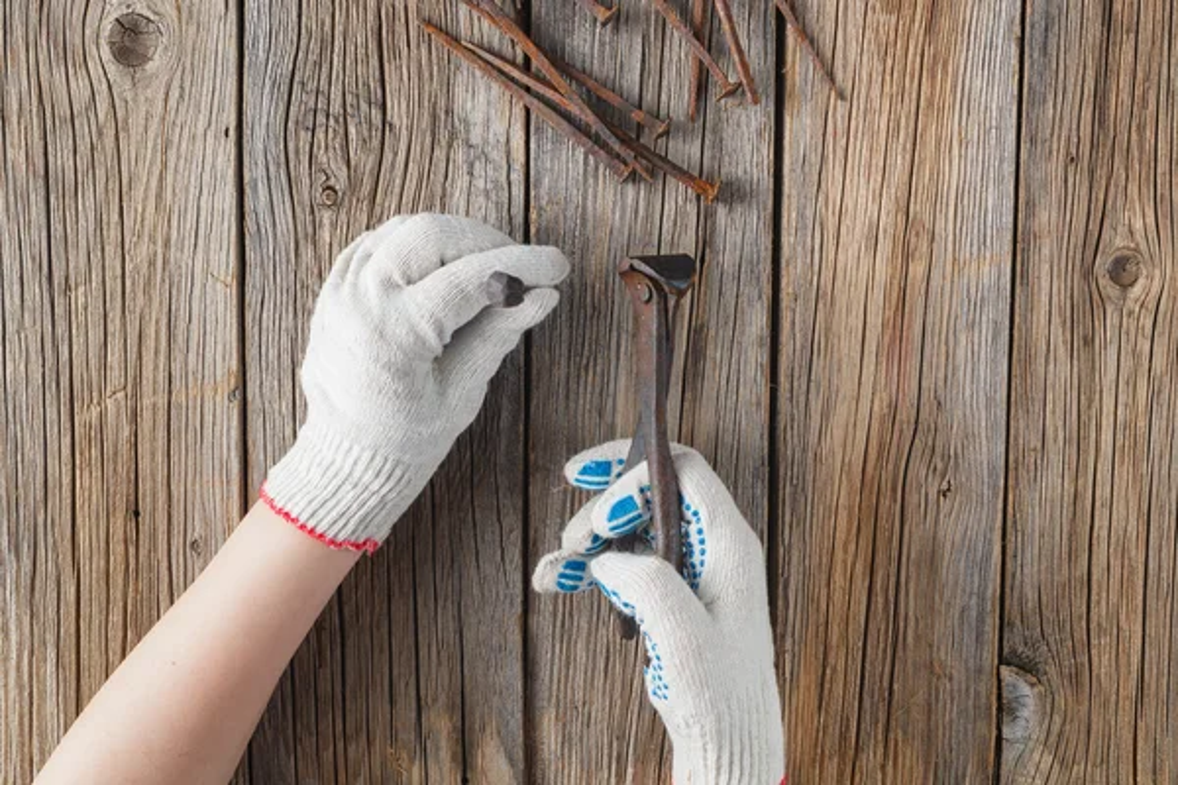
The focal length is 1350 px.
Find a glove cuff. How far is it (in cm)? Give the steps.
Position in the image: (340, 491)
Endpoints: (267, 475), (407, 507)
Span in the image = sqrt((407 - 267)^2 + (507 - 475)^2) = 144 px
True span: about 7.9 cm
Depth = focal length * true span / span in the image = 1350 * 7.9 / 144 = 74.1 cm
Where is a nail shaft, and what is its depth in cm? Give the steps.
Position in the image: (533, 104)
Endpoints: (421, 22), (629, 173)
Span in the image = sqrt((629 - 421)^2 + (173 - 22)^2) = 257 px
True span: about 15.0 cm
Depth = focal length * true span / span in the image = 1350 * 15.0 / 257 = 78.8 cm
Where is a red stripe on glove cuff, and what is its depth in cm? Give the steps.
Position in the image: (319, 534)
Endpoints: (258, 495), (374, 552)
Span in the image = sqrt((374 - 258)^2 + (552 - 495)^2) = 129 px
True span: about 7.3 cm
Depth = focal length * true span / span in the image = 1350 * 7.3 / 129 = 76.4 cm
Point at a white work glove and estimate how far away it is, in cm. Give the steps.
Position in the image: (399, 369)
Endpoints: (305, 530), (481, 224)
Span in the image = sqrt((481 - 305)^2 + (530 - 224)^2) = 353 px
True span: about 19.6 cm
Depth = focal length * true span / span in the image = 1350 * 19.6 / 353 = 75.0 cm
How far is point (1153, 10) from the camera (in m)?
0.797
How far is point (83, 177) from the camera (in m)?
0.808
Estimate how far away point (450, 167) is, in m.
0.805
